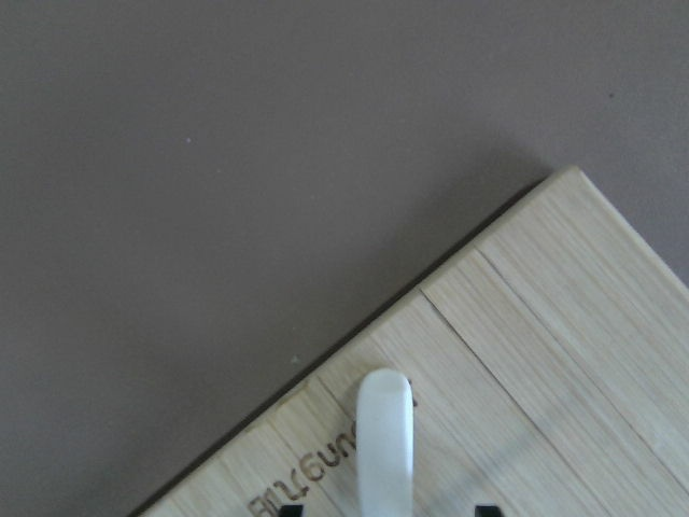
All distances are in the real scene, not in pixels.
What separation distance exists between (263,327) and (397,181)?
0.07m

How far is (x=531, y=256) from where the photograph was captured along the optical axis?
15.7 cm

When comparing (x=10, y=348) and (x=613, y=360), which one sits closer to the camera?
(x=613, y=360)

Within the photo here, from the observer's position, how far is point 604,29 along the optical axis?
0.17 m

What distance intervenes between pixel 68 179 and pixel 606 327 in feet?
0.66

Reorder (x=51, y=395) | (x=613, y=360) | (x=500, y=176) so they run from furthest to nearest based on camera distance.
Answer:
(x=51, y=395) → (x=500, y=176) → (x=613, y=360)

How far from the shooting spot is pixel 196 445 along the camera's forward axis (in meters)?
0.19

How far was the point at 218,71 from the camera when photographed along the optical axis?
19.0 centimetres

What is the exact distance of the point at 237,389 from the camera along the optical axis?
0.613ft

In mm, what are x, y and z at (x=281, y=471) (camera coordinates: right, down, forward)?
(-21, 71, 165)

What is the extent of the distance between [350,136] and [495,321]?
83mm

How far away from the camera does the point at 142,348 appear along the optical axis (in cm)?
19.2

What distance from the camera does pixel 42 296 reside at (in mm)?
198

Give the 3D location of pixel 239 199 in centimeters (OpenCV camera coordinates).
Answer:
(-4.0, -2.2, 18.8)

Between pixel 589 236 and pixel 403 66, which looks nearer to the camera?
pixel 589 236

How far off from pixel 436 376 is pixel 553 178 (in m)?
0.07

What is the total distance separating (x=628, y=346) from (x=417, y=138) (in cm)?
9.7

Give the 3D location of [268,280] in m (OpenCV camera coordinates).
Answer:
(-0.029, 0.009, 0.186)

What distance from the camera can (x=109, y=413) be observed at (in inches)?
7.61

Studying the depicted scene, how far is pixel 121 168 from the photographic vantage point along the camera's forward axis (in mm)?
194

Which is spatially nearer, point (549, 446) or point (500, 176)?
point (549, 446)

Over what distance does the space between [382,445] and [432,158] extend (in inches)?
3.88

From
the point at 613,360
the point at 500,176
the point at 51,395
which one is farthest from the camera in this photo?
the point at 51,395
